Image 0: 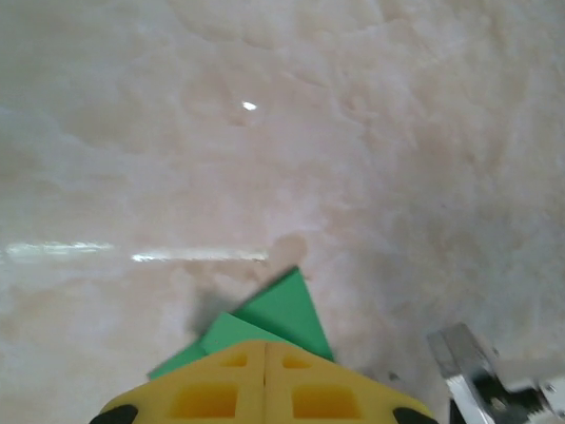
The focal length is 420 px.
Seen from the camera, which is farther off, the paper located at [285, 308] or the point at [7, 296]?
the paper located at [285, 308]
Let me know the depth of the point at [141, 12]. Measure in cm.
17.9 cm
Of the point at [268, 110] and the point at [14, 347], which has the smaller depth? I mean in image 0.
the point at [14, 347]
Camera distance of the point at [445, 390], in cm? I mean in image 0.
32.5 cm
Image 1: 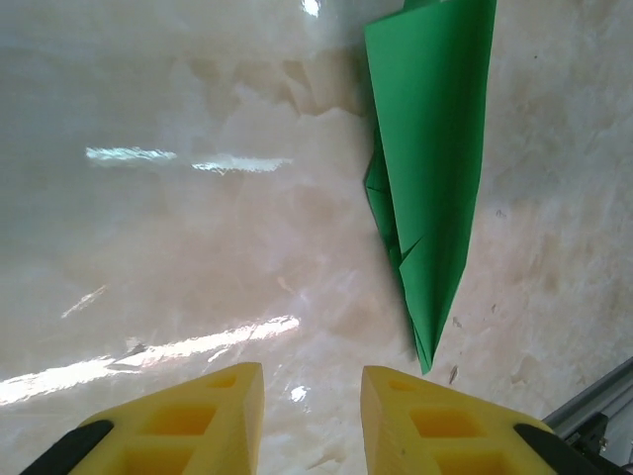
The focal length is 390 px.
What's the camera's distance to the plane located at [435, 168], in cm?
19.9 cm
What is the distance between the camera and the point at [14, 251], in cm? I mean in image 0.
14.7 cm
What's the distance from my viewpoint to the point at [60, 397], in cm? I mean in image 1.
13.0 cm
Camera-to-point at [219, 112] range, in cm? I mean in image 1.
13.8 cm
